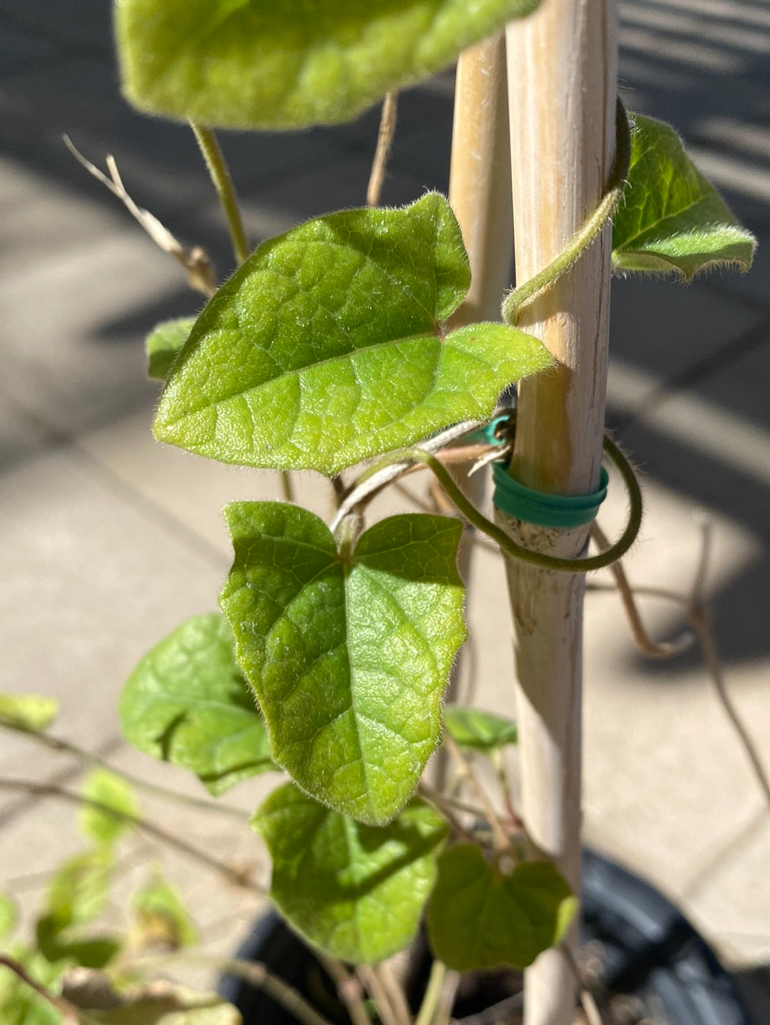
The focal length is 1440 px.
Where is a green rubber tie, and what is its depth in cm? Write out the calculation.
Position in the image: (545, 501)
Endpoints: (494, 494), (598, 510)
Size in pixels = sqrt((598 - 494)**2 + (510 - 494)**2) = 105 px
True size ~ 1.5 cm
Distance = focal length * true size / size in pixels = 1440 * 1.5 / 105 = 20.6 cm
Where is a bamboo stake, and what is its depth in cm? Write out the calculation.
Position in the image: (478, 217)
Endpoints: (442, 771), (493, 38)
Size in pixels = sqrt((493 - 442)**2 + (771 - 38)**2) = 735 px
True size ~ 11.8 cm
Distance = focal length * true size / size in pixels = 1440 * 11.8 / 735 = 23.1 cm
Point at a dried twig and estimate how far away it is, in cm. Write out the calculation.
Position in the image: (154, 226)
Endpoints: (63, 135), (215, 289)
Size in pixels = sqrt((215 - 63)**2 + (289 - 135)**2) = 216 px
True size ~ 3.8 cm
Distance = focal length * true size / size in pixels = 1440 * 3.8 / 216 = 25.3 cm
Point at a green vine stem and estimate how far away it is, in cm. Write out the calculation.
Position in the image: (233, 222)
Endpoints: (205, 127), (291, 500)
Size in pixels = sqrt((291 - 205)**2 + (500 - 127)**2) = 383 px
True size ~ 5.8 cm
Distance = focal length * true size / size in pixels = 1440 * 5.8 / 383 = 21.8 cm
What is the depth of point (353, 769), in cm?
19.6
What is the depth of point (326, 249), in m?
0.188
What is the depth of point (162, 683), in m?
0.277
